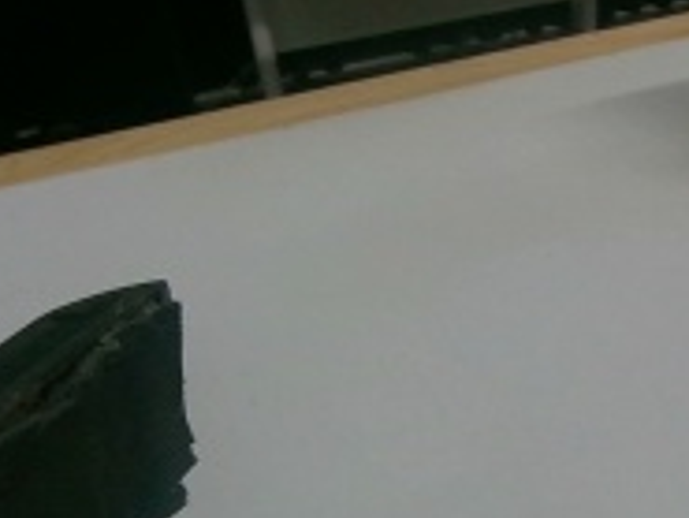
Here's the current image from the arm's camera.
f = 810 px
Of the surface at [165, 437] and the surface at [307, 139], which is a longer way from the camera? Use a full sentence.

Comparing the surface at [165, 437] with the surface at [307, 139], the object at greater depth is the surface at [307, 139].

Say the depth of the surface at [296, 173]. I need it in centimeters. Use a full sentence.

In camera coordinates, the surface at [296, 173] has a depth of 39.1 centimetres.

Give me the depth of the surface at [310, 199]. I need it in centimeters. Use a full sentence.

The distance between the lens and the surface at [310, 199] is 36.7 centimetres.

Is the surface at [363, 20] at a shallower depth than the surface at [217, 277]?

Nope.

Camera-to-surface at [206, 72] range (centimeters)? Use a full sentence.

The surface at [206, 72] sits 178.4 centimetres from the camera.

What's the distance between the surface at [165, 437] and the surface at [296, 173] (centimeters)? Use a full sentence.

The actual distance between the surface at [165, 437] and the surface at [296, 173] is close to 30.9 centimetres.

